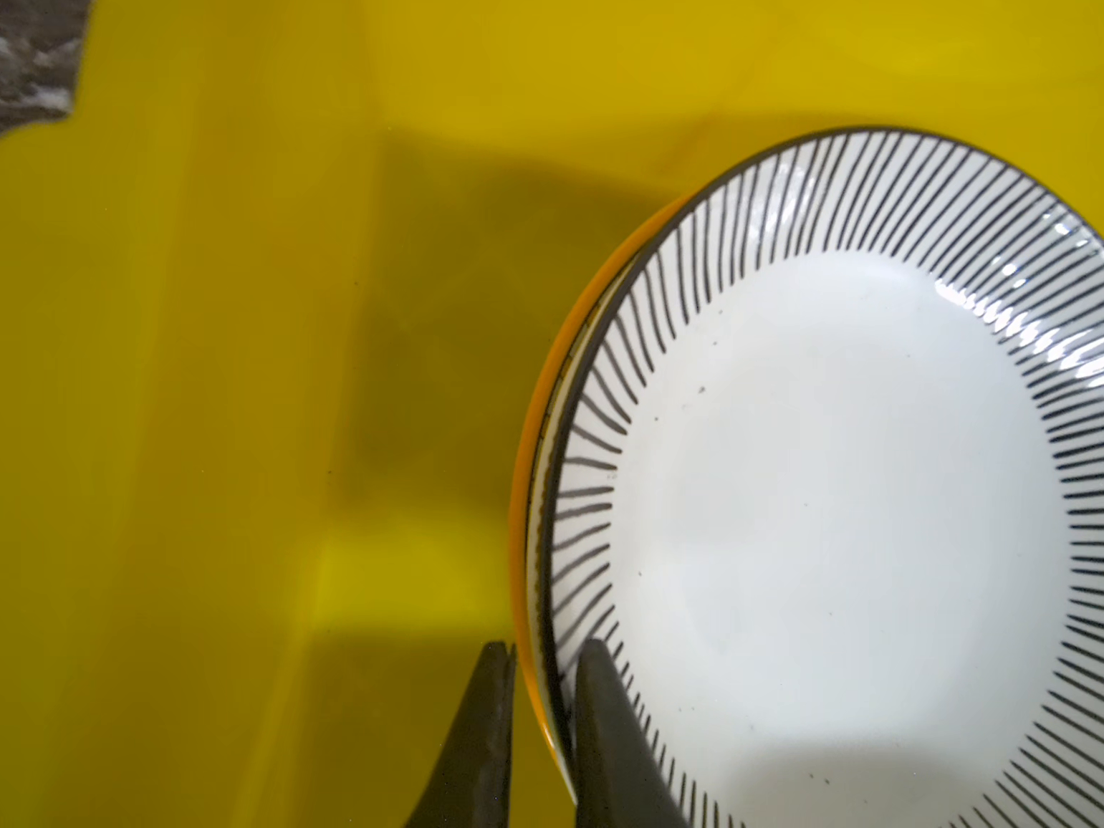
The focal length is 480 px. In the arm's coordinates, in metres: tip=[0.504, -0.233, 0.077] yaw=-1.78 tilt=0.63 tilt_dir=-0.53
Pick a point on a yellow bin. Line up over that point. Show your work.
Yellow bin: pixel (516, 119)
Going straight down, the gripper lands at: (539, 676)
Offset right in the image ~ 0.002 m
Offset up in the image ~ 0.133 m
Image right, in the arm's axes = (cos(yaw), sin(yaw)) = (cos(-1.78), sin(-1.78)) = (-0.208, -0.978)
Image up, in the arm's axes = (-sin(yaw), cos(yaw)) = (0.978, -0.208)
Move = offset right * image right + offset up * image up = 0.002 * (-0.208, -0.978) + 0.133 * (0.978, -0.208) = (0.130, -0.030) m
Goal = tip + move = (0.504, -0.233) + (0.130, -0.030) = (0.634, -0.263) m
Distance to move = sqrt(0.130**2 + (-0.030)**2) = 0.133 m
Already lined up (within 0.02 m)? 0.133 >= 0.02, so no
